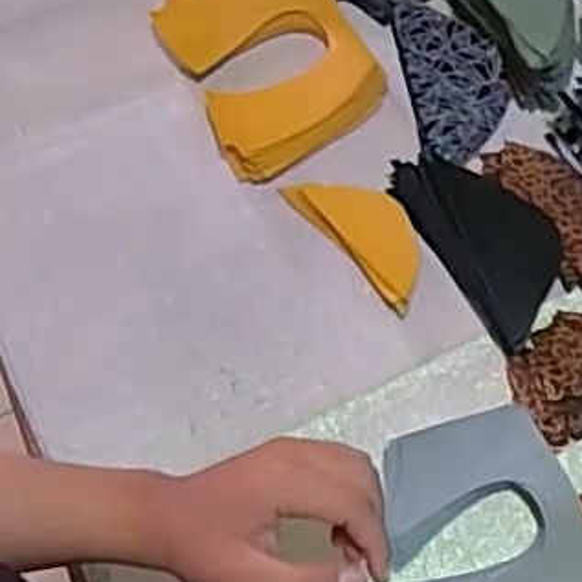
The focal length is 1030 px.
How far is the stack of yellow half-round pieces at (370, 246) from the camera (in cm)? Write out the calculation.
Edges: (284, 186), (407, 312)
Real span ~ 11.8 cm
Apparent span = sqrt((407 - 284)**2 + (312 - 186)**2) = 176 px
Depth = focal length * real span / apparent span = 1030 * 11.8 / 176 = 69.1 cm
